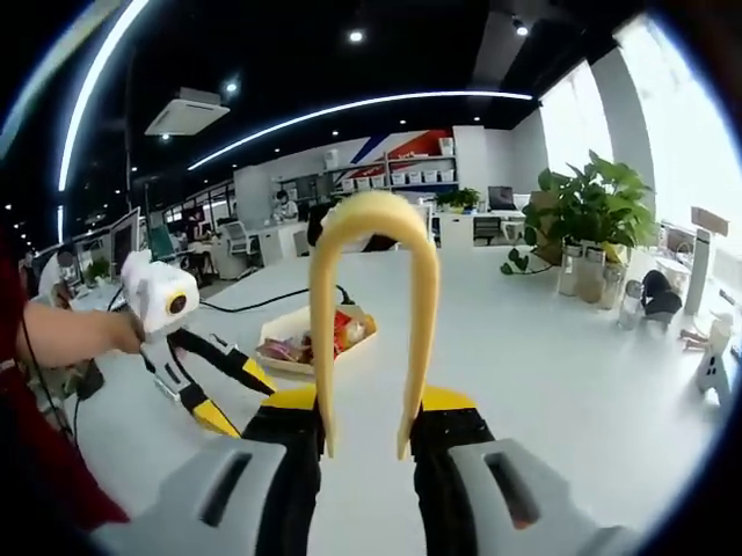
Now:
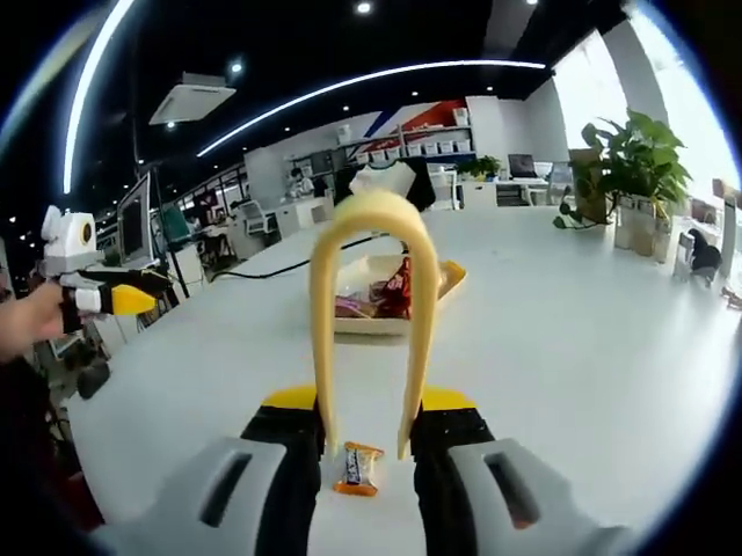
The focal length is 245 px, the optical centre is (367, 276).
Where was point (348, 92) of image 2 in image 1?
[339, 117]
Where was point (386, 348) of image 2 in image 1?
[305, 383]
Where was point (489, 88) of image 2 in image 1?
[476, 118]
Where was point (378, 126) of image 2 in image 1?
[365, 153]
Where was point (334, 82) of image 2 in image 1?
[326, 107]
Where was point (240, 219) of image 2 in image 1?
[224, 238]
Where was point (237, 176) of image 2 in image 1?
[225, 192]
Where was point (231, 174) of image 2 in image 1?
[220, 189]
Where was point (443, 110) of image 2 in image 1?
[429, 139]
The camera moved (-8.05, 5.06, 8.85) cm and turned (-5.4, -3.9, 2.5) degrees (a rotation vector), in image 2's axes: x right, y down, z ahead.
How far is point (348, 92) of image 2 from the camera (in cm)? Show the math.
Same point in image 1: (339, 117)
Lens distortion: too large to triangulate
Depth by eye ≈ 358.4 cm
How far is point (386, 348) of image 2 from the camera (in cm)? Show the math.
Same point in image 1: (305, 383)
Lens distortion: too large to triangulate
Depth by eye ≈ 24.9 cm
